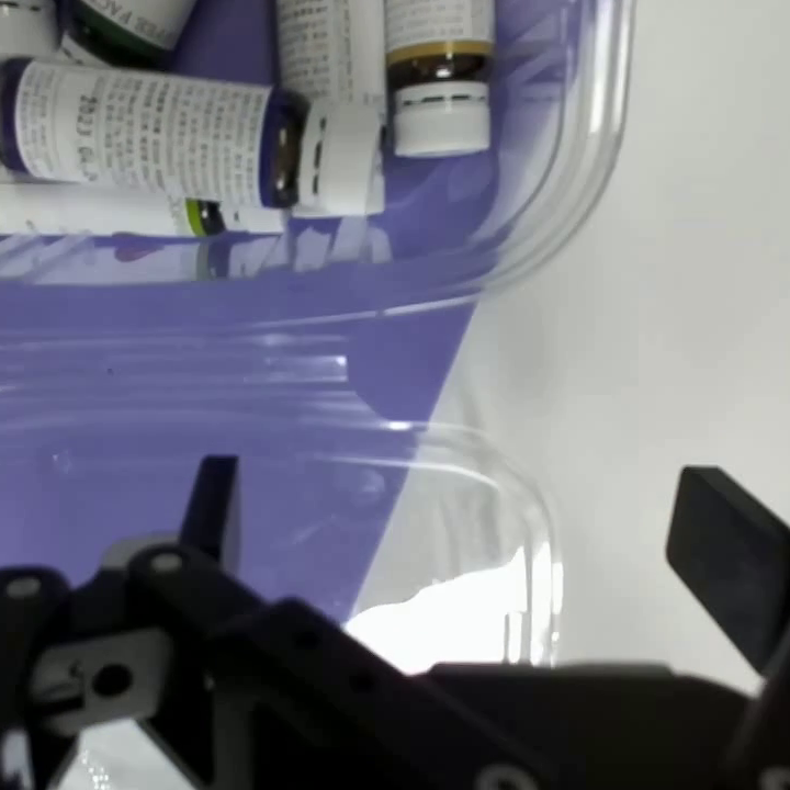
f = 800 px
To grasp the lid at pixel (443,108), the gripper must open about 2.2cm.
